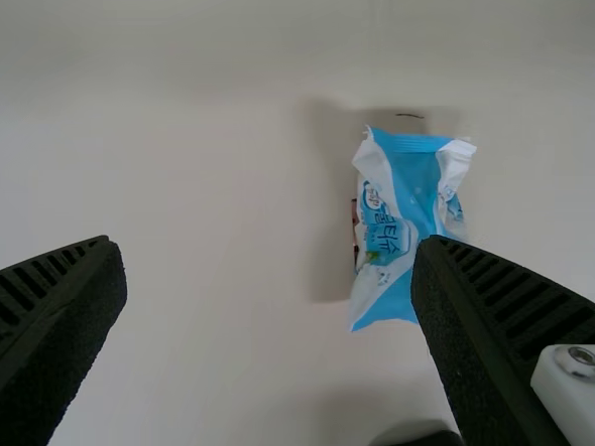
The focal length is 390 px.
[request] Give me the depth of the spot at pixel column 559, row 301.
[reply] 8.2 cm
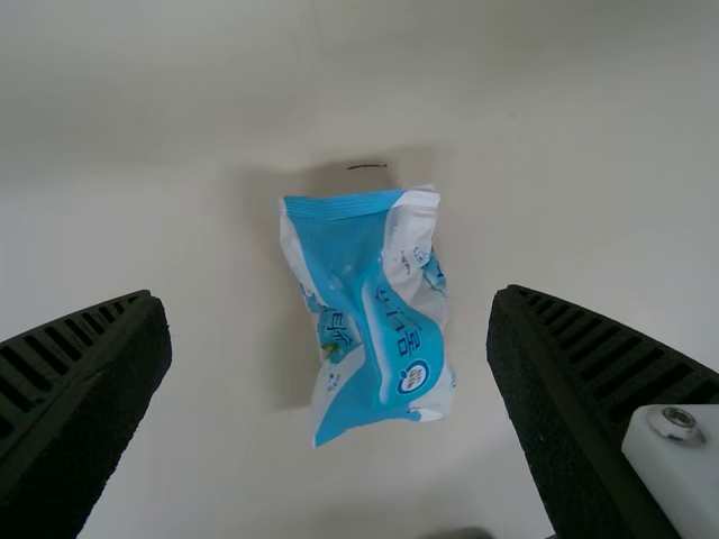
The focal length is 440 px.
[request] Give me the depth of the spot at pixel column 8, row 355.
[reply] 8.5 cm
